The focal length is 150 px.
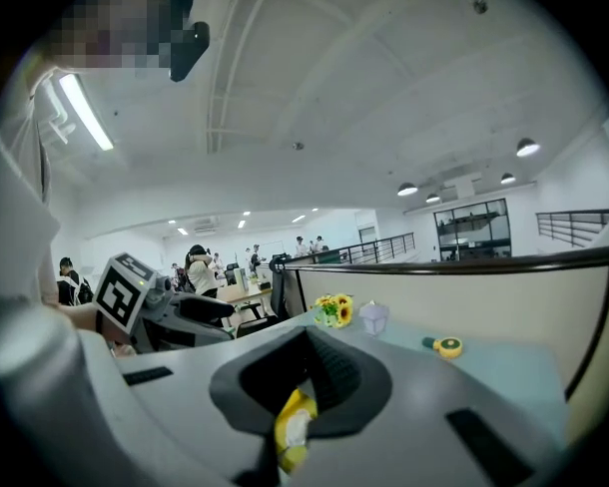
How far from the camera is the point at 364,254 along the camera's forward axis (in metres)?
5.226

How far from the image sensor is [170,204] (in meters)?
2.233

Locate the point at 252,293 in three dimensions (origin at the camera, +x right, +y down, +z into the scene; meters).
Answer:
(-0.675, 0.645, 1.827)

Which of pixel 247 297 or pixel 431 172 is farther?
pixel 431 172

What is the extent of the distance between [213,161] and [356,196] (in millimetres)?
3794

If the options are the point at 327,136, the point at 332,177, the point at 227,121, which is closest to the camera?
the point at 227,121

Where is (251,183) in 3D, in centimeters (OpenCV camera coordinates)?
(-109.5, -124.2, 290.6)

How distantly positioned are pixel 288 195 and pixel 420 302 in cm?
317.9

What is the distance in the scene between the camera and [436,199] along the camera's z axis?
456.4 centimetres

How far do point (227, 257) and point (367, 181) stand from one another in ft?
19.408

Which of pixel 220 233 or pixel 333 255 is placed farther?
pixel 220 233

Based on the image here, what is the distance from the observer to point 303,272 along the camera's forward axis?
53.48 inches

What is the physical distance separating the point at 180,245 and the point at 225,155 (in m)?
4.850

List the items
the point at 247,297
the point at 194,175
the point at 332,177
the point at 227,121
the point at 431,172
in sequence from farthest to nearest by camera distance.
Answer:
the point at 431,172, the point at 332,177, the point at 194,175, the point at 227,121, the point at 247,297

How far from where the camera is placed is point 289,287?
162.6 cm

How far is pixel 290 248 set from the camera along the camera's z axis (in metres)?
5.789

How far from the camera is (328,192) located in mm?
3782

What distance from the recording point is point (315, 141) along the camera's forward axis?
3.108 meters

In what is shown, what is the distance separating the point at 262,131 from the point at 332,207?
2417 mm

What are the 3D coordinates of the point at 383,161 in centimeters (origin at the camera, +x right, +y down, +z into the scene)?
(240.1, -253.2, 397.8)

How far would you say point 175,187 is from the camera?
226.7 cm

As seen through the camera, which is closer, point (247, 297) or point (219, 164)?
point (247, 297)

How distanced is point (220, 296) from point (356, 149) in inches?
172.30
